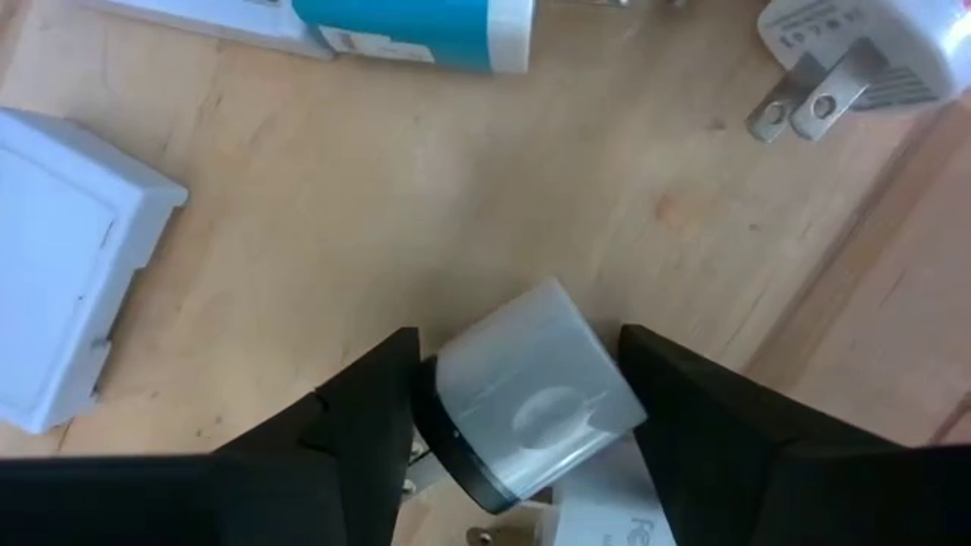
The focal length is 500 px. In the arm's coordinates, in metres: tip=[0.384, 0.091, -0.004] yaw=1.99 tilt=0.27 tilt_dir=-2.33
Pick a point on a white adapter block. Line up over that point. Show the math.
White adapter block: at (533, 398)
Where the gripper would land: (530, 352)
Error right in the picture ≈ 0.001 m
Error up in the picture ≈ -0.002 m
Picture right, in the arm's axes = (cos(yaw), sin(yaw)) = (cos(1.99), sin(1.99)) = (-0.407, 0.913)
Picture up, in the arm's axes = (-sin(yaw), cos(yaw)) = (-0.913, -0.407)
Move = error right · picture right + error up · picture up = 0.001 · (-0.407, 0.913) + (-0.002) · (-0.913, -0.407) = (0.001, 0.002) m
Target = tip + move = (0.384, 0.091) + (0.001, 0.002) = (0.385, 0.093) m
Length of the move = √(0.001² + 0.002²) = 0.002 m
Lined up to begin with (within 0.02 m)? 0.002 < 0.02, so yes
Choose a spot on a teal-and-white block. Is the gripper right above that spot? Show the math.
Teal-and-white block: at (417, 31)
Where the gripper would land: (530, 352)
Error right in the picture ≈ -0.019 m
Error up in the picture ≈ 0.061 m
Picture right, in the arm's axes = (cos(yaw), sin(yaw)) = (cos(1.99), sin(1.99)) = (-0.407, 0.913)
Picture up, in the arm's axes = (-sin(yaw), cos(yaw)) = (-0.913, -0.407)
Move = error right · picture right + error up · picture up = -0.019 · (-0.407, 0.913) + 0.061 · (-0.913, -0.407) = (-0.048, -0.042) m
Target = tip + move = (0.384, 0.091) + (-0.048, -0.042) = (0.336, 0.049) m
Length of the move = √((-0.048)² + (-0.042)²) = 0.064 m
Lined up (within 0.02 m)? 0.064 ≥ 0.02, so no
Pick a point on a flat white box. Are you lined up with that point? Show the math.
Flat white box: at (69, 288)
Where the gripper would land: (530, 352)
Error right in the picture ≈ -0.104 m
Error up in the picture ≈ 0.013 m
Picture right, in the arm's axes = (cos(yaw), sin(yaw)) = (cos(1.99), sin(1.99)) = (-0.407, 0.913)
Picture up, in the arm's axes = (-sin(yaw), cos(yaw)) = (-0.913, -0.407)
Move = error right · picture right + error up · picture up = -0.104 · (-0.407, 0.913) + 0.013 · (-0.913, -0.407) = (0.030, -0.100) m
Target = tip + move = (0.384, 0.091) + (0.030, -0.100) = (0.414, -0.009) m
Length of the move = √(0.030² + (-0.100)²) = 0.104 m
Lined up (within 0.02 m)? 0.104 ≥ 0.02, so no
